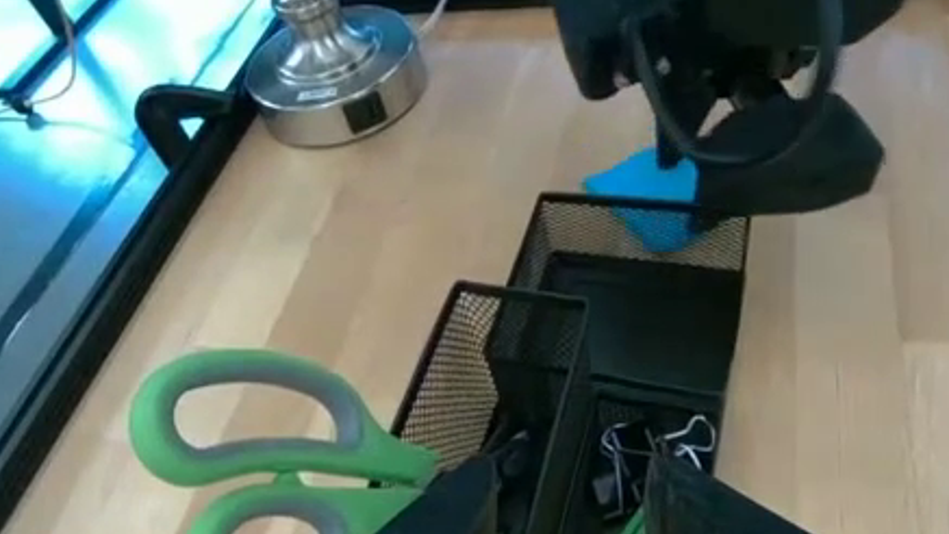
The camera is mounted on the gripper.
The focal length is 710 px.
quick check: the green-handled scissors @ (348,513) left or right of the tool tip
A. left B. right

A. left

Looking down the gripper's axis, how far ahead of the tips is the organizer @ (498,387)?
A. 7.1 inches B. 3.9 inches C. 2.1 inches

A. 7.1 inches

After a 1.4 inches push forward along its pointing axis, is the end effector still shy of the green-handled scissors @ (348,513)?
A. Yes B. No

A. Yes

Relative to the claw's center line in the wrist camera, how far up or down is the green-handled scissors @ (348,513)?
A. up 1.9 inches B. down 1.9 inches

B. down 1.9 inches

